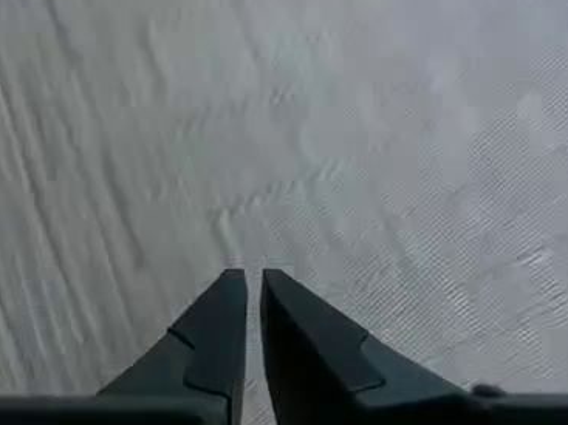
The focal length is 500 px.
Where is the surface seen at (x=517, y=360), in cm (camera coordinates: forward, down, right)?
(14.1, 3.9, 6.1)

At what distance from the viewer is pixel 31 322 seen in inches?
4.49

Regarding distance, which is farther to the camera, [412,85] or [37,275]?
[412,85]

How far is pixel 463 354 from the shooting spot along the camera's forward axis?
0.452ft

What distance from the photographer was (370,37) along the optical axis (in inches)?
5.90

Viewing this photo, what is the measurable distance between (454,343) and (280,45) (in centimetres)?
9.3

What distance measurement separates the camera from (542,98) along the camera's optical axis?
157 millimetres

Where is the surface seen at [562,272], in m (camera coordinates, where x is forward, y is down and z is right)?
(0.148, 0.017, 0.076)

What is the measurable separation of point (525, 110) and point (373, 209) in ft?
0.182

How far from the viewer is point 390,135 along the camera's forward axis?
5.73 inches

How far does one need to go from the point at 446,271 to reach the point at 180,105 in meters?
0.084

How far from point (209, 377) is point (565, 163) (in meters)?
0.133

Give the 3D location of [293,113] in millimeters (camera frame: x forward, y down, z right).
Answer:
(140, -27, 2)

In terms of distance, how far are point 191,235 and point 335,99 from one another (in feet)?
0.183

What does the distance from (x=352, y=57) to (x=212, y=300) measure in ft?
0.296

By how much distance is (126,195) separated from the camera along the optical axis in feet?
0.411

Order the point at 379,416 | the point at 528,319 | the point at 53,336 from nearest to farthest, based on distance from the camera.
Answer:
the point at 379,416
the point at 53,336
the point at 528,319

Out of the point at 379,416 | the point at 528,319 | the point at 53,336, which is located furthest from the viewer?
the point at 528,319

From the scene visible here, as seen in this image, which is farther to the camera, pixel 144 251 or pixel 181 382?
pixel 144 251

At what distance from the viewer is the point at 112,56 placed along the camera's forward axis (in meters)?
0.131

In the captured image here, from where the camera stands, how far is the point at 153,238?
125 millimetres

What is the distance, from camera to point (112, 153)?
0.126 metres
